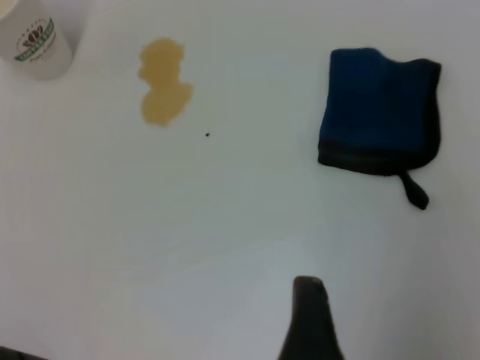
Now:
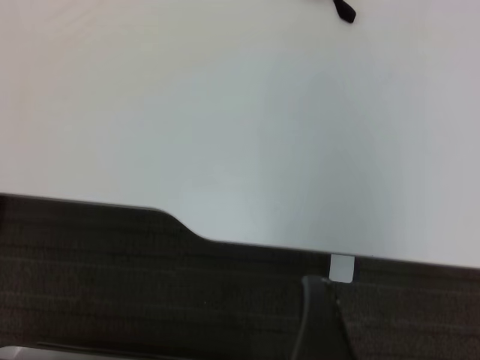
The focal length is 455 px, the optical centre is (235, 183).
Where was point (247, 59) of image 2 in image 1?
[333, 234]
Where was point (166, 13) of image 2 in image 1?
[246, 172]
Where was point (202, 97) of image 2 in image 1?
[278, 274]
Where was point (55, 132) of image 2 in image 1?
[117, 297]
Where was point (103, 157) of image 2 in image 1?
[162, 333]
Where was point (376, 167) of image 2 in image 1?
out of view
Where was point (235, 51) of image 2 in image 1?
[319, 222]
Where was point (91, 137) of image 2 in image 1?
[153, 308]
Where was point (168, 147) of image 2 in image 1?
[234, 331]
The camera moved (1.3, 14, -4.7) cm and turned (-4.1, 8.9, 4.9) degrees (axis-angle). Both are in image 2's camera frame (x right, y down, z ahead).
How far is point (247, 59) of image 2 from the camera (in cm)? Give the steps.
In image 1: (333, 234)
Lens distortion: small
With the camera's turn undone = (333, 234) rotated by (4.1, -8.9, -4.9) degrees = (263, 195)
Shift in y = 195 − 59 = 136 px
Pixels from centre = 195 − 183 = 12 px
Depth = (focal length × move down − pixels from centre × move ahead) ÷ shift = (455 × 14 − 12 × (-4.7)) ÷ 136 = (6370 − (-56.4)) ÷ 136 = 6426.4 ÷ 136 = 47.3 cm
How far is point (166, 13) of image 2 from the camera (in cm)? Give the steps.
In image 1: (246, 172)
Lens distortion: small
With the camera's turn undone = (246, 172) rotated by (4.1, -8.9, -4.9) degrees = (173, 141)
Shift in y = 141 − 13 = 128 px
Pixels from centre = 141 − 183 = -42 px
Depth = (focal length × move down − pixels from centre × move ahead) ÷ shift = (455 × 14 − (-42) × (-4.7)) ÷ 128 = (6370 − 197.4) ÷ 128 = 6172.6 ÷ 128 = 48.2 cm
